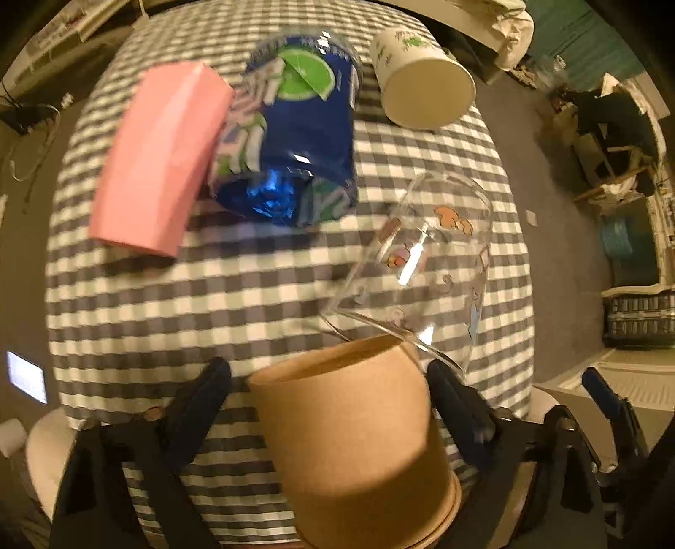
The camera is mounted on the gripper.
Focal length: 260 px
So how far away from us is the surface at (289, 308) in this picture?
14.2 centimetres
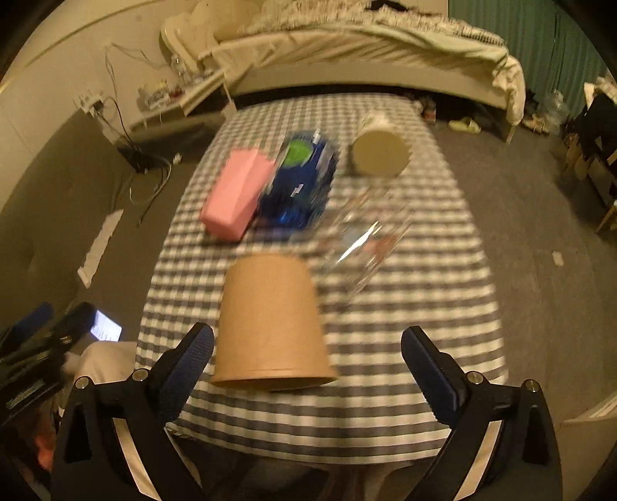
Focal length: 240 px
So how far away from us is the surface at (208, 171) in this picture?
34.3 centimetres
